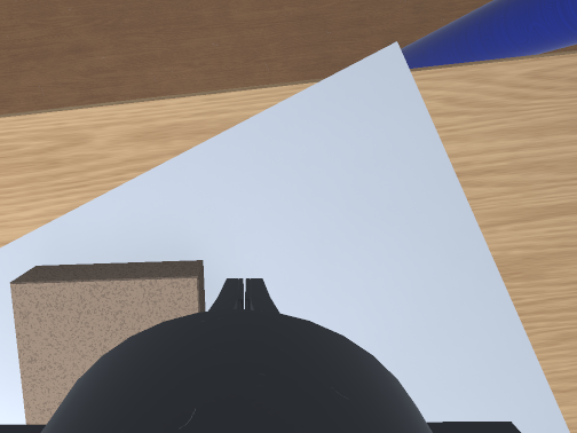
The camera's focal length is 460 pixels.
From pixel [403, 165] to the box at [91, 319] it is 199 millimetres.
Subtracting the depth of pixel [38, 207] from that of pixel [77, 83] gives 829 millimetres.
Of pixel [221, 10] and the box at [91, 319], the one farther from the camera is pixel [221, 10].
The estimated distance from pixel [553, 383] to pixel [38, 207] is 343 millimetres.
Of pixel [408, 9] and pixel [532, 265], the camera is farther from pixel [408, 9].
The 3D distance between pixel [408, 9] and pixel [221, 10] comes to 457 millimetres.
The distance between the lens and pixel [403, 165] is 280 millimetres.
